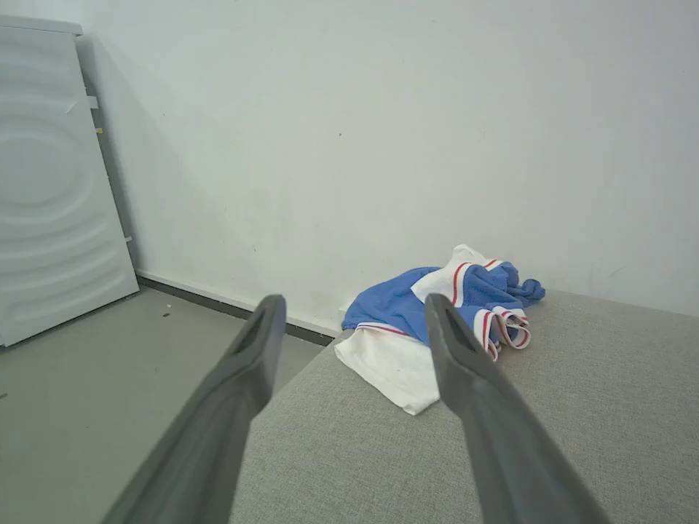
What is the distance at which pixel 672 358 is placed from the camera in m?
0.342

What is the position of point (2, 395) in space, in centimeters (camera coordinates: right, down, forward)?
(-93.1, 35.9, 97.9)

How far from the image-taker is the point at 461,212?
28.18 inches

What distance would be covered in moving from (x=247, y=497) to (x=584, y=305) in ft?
1.449

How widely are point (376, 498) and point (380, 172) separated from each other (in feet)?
2.074

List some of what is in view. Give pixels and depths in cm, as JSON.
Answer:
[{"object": "white appliance", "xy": [13, 183], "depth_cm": 101.6}]

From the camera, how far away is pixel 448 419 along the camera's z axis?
1.011 ft

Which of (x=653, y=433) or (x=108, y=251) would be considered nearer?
(x=653, y=433)

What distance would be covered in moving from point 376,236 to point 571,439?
617mm

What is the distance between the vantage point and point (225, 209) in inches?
42.89

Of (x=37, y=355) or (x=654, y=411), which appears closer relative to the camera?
(x=654, y=411)

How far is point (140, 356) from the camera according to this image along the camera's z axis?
44.02 inches

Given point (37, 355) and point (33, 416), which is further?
point (37, 355)

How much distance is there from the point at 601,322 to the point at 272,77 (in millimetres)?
800

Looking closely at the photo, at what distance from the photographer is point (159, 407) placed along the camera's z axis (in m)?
0.916

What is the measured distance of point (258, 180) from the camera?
0.974 metres

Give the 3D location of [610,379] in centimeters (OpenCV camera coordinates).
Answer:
(24.1, 10.9, 32.2)

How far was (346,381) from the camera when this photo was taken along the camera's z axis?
37.1cm
